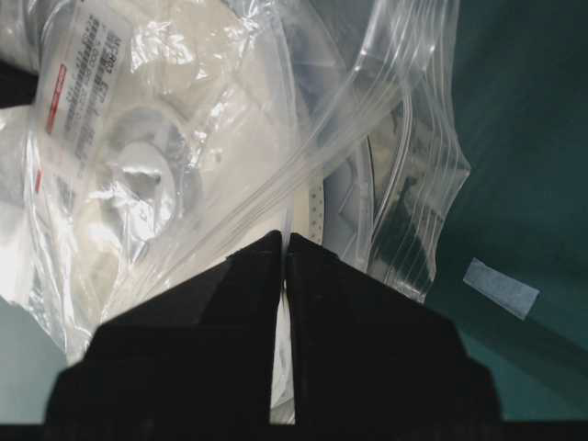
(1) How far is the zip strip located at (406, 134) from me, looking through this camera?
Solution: Roughly 168 millimeters.
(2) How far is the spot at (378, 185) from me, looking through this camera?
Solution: Roughly 173 millimeters.
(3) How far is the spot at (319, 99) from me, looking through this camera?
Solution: Roughly 176 millimeters.
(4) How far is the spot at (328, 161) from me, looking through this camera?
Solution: Roughly 177 millimeters.
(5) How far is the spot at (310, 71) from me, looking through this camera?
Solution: Roughly 176 millimeters.
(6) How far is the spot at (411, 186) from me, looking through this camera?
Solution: Roughly 170 millimeters.
